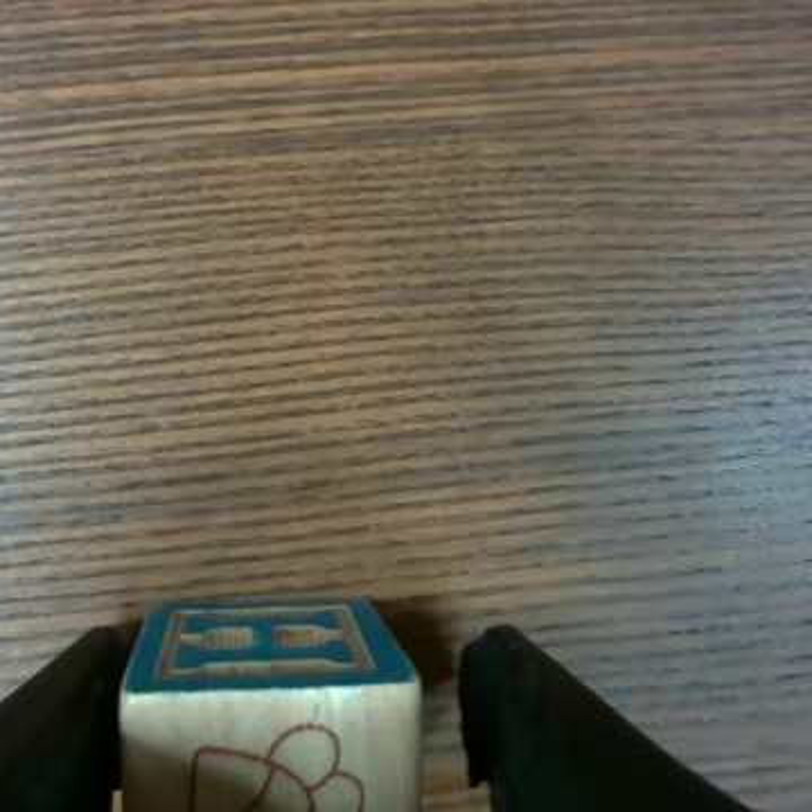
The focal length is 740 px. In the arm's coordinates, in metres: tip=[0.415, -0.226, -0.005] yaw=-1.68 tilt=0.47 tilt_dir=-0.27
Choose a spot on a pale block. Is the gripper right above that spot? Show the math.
Pale block: at (269, 689)
Spot straight below the gripper: (302, 667)
Offset right in the image ~ -0.005 m
Offset up in the image ~ 0.007 m, after correcting for the viewing angle (in raw pixels, the point is below the landing spot)
Image right, in the arm's axes = (cos(yaw), sin(yaw)) = (cos(-1.68), sin(-1.68)) = (-0.109, -0.994)
Image up, in the arm's axes = (-sin(yaw), cos(yaw)) = (0.994, -0.109)
Move = offset right * image right + offset up * image up = -0.005 * (-0.109, -0.994) + 0.007 * (0.994, -0.109) = (0.008, 0.004) m
New position = tip + move = (0.415, -0.226) + (0.008, 0.004) = (0.423, -0.222) m
Distance to move = sqrt(0.008**2 + 0.004**2) = 0.009 m
Lined up (within 0.02 m)? 0.009 < 0.02, so yes
